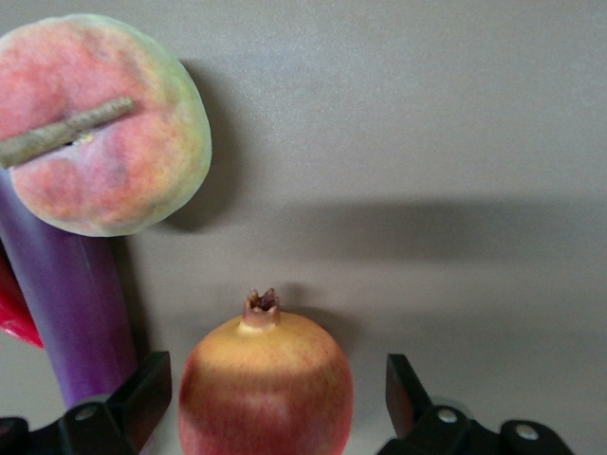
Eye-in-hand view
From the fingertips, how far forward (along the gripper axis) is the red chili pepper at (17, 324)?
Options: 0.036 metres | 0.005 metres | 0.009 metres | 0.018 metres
0.036 metres
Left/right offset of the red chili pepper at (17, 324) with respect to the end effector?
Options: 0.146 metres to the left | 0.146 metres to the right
0.146 metres to the left
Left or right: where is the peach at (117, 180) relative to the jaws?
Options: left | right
left
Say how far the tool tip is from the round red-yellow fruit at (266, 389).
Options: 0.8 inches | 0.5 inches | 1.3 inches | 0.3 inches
1.3 inches
